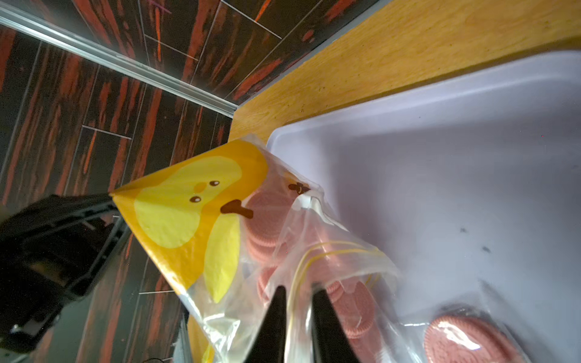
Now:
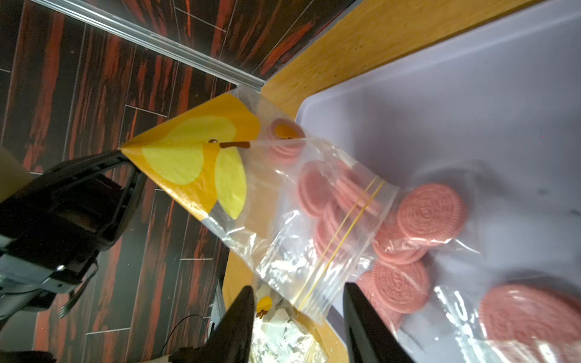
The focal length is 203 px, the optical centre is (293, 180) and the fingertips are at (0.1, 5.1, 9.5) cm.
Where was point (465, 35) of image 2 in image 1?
[403, 94]
